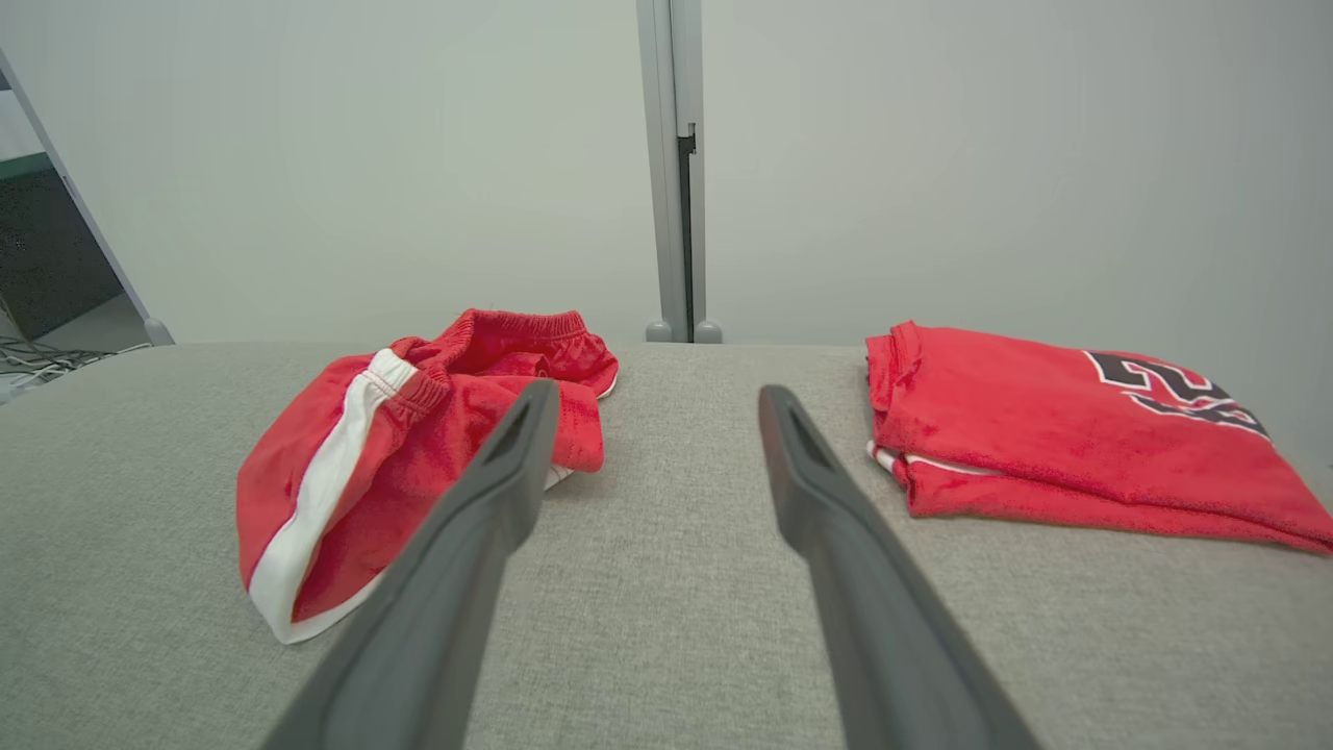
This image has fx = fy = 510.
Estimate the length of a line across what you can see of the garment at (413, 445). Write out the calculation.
True span: about 21.9 cm
Edges: (239, 548), (599, 337)
Apparent span = sqrt((599 - 239)^2 + (548 - 337)^2) = 417 px
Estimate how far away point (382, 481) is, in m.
0.219
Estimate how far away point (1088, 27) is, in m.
0.468
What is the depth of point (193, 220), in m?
0.777
